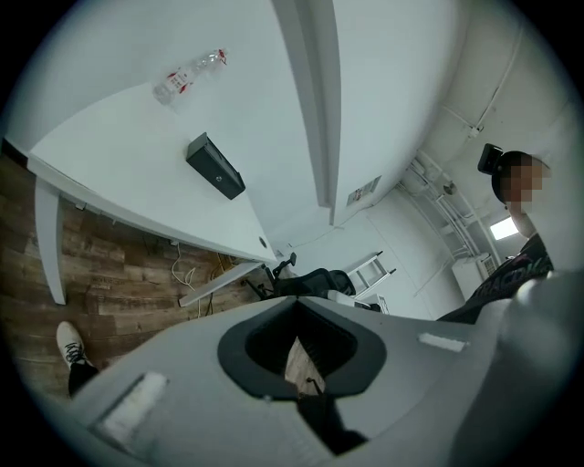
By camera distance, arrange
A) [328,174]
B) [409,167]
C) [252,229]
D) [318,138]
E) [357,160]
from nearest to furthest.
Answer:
[252,229], [318,138], [357,160], [328,174], [409,167]

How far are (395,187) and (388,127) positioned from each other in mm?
1798

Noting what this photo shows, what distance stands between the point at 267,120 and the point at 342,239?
74.73 inches

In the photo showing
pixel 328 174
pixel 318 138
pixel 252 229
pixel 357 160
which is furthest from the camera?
pixel 328 174

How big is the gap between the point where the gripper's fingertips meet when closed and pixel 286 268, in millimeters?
1448

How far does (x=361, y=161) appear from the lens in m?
1.054

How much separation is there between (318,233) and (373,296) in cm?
191.5

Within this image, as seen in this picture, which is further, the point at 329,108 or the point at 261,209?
the point at 261,209

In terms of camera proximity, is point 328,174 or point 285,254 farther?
point 285,254

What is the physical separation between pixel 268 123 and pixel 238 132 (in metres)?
0.167

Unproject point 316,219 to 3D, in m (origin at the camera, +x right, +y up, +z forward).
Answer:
(0.323, 0.163, 1.934)

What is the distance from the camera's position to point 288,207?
1393 millimetres

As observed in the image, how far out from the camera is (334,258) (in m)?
2.039

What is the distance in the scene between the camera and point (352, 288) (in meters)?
0.993

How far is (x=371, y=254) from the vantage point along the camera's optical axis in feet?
6.391

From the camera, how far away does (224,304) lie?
1.103 metres

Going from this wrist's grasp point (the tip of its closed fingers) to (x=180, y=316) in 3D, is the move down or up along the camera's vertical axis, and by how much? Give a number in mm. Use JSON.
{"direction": "down", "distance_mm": 503}

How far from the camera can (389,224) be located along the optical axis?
79.69 inches

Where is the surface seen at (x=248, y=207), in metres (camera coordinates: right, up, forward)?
(-0.249, 0.130, 0.740)

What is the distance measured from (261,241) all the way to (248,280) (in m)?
1.204

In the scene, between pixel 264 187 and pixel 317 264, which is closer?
pixel 264 187

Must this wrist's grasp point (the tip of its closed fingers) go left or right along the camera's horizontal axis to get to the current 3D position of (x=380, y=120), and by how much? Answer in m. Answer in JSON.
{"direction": "right", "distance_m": 0.613}

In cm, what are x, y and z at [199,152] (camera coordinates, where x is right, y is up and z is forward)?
(-27.4, 22.8, 32.5)

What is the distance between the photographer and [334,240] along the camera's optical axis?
2125 millimetres

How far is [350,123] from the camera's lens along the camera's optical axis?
2.156 ft

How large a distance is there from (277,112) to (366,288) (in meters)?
2.213

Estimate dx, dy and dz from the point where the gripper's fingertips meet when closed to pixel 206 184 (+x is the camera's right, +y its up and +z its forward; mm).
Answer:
(-288, 203, 281)
